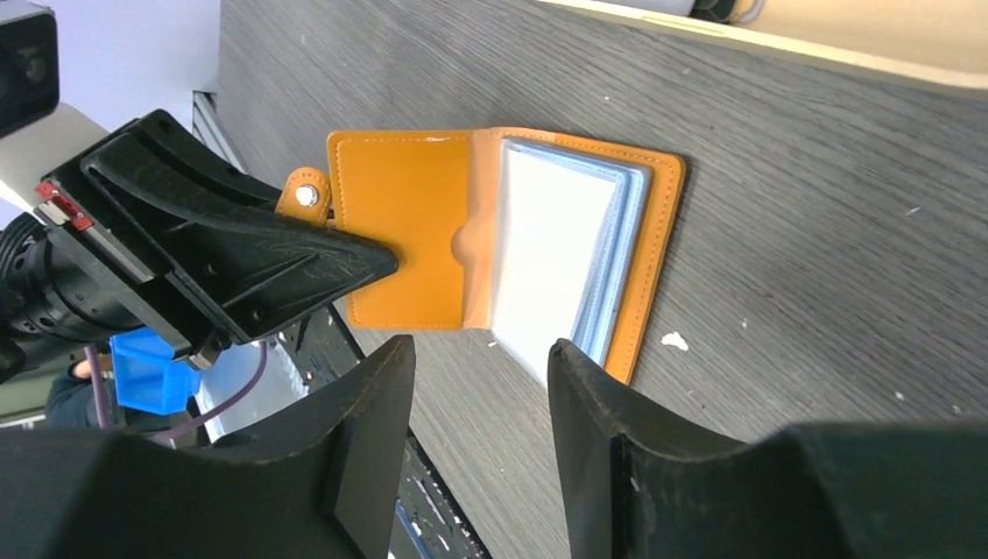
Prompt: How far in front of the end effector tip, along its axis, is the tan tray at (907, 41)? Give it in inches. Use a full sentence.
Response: Only counting the approach direction, the tan tray at (907, 41) is forward of the fingertip plane by 1.8 inches.

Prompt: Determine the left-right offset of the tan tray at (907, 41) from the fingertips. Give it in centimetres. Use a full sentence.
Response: To be in line with the tan tray at (907, 41), the fingertips should slide 10.8 centimetres right.

